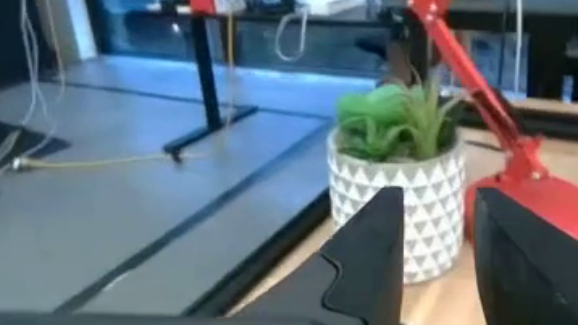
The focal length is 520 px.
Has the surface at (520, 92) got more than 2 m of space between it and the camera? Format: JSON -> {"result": false}
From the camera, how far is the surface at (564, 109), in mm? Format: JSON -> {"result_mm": 821}
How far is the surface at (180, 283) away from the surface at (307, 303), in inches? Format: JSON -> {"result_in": 75.2}
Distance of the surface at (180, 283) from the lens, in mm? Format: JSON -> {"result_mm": 1897}
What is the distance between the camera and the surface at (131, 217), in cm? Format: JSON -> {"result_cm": 234.0}
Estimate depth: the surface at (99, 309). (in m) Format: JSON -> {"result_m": 1.827}
